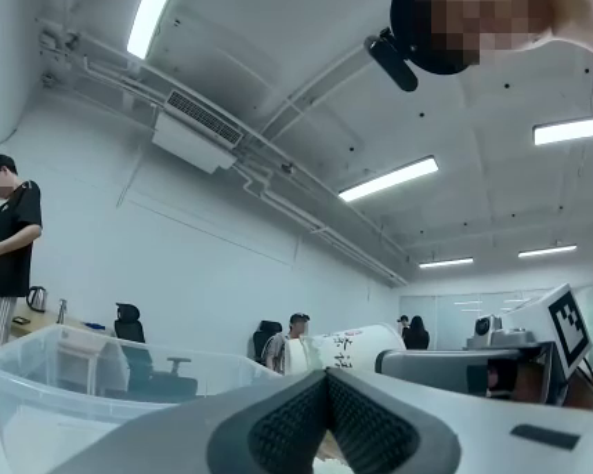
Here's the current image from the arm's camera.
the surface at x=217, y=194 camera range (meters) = 2.9
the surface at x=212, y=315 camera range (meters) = 2.5
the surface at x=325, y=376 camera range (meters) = 0.1
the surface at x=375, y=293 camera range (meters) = 4.8
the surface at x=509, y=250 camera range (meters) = 3.6
